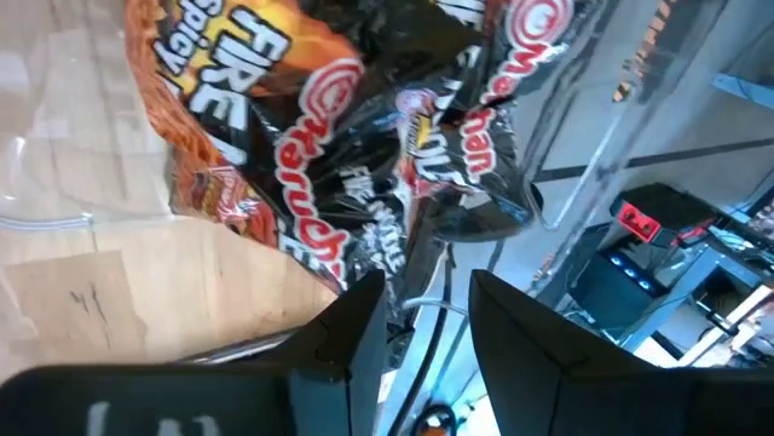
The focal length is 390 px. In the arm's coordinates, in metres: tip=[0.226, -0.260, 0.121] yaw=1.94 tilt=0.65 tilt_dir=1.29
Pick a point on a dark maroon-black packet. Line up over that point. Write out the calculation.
Dark maroon-black packet: at (351, 144)
Spot straight below the gripper: (375, 222)
Gap right in the picture ≈ -0.003 m
Gap up in the picture ≈ 0.025 m
Picture right, in the arm's axes = (cos(yaw), sin(yaw)) = (cos(1.94), sin(1.94)) = (-0.361, 0.933)
Picture up, in the arm's axes = (-sin(yaw), cos(yaw)) = (-0.933, -0.361)
Move = gap right · picture right + gap up · picture up = -0.003 · (-0.361, 0.933) + 0.025 · (-0.933, -0.361) = (-0.022, -0.012) m
Goal = tip + move = (0.226, -0.260) + (-0.022, -0.012) = (0.204, -0.272) m
Length of the move = √((-0.022)² + (-0.012)²) = 0.025 m
Lined up to begin with (within 0.02 m)? 0.025 ≥ 0.02, so no
